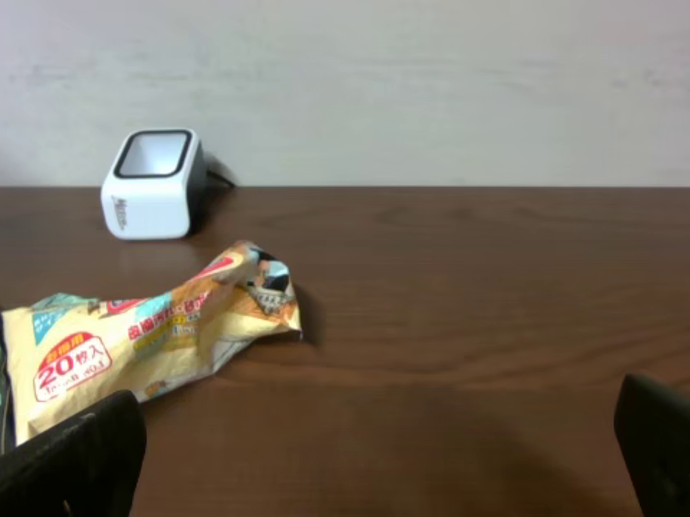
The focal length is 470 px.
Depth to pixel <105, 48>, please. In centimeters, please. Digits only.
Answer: 56.0
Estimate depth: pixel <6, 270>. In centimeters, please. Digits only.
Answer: 47.3
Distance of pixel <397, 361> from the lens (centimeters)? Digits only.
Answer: 34.2
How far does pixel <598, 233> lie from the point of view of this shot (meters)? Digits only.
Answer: 0.489
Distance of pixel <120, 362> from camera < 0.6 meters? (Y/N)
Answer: Y
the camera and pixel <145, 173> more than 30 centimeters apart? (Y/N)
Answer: Y
